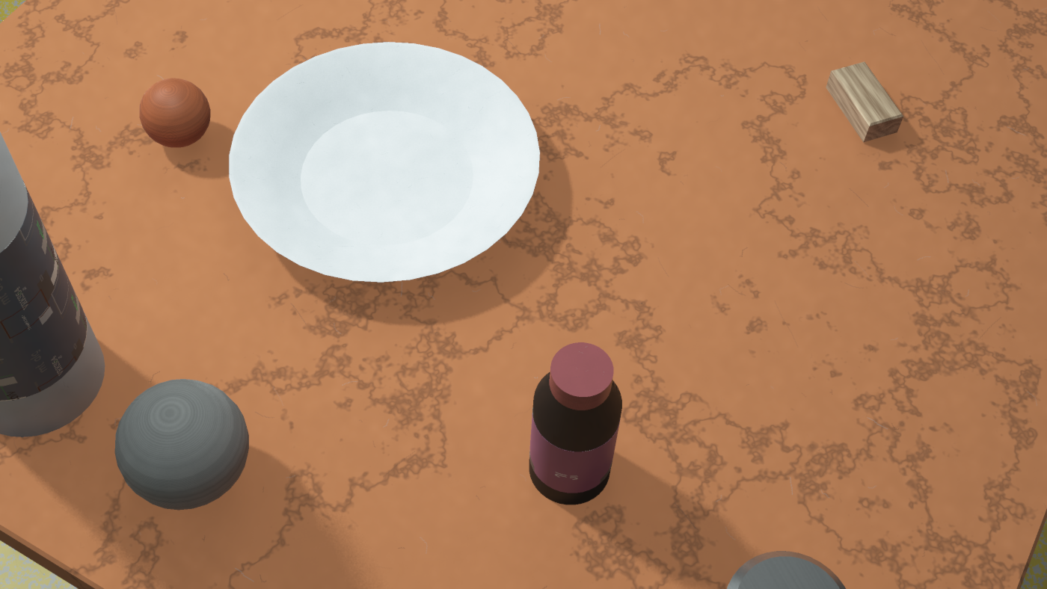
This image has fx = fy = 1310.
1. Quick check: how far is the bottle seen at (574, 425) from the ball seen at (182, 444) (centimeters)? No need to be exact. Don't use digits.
Nineteen centimetres.
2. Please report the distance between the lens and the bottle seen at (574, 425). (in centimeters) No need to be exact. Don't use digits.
Sixty-three centimetres.
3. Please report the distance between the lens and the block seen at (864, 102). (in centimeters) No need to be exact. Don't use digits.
Eighty-three centimetres.
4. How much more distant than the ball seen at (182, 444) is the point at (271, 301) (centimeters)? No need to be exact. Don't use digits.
Twelve centimetres.
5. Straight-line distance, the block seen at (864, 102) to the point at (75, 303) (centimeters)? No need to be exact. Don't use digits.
Forty-nine centimetres.
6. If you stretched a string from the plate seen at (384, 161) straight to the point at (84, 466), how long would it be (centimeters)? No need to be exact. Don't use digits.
Twenty-six centimetres.
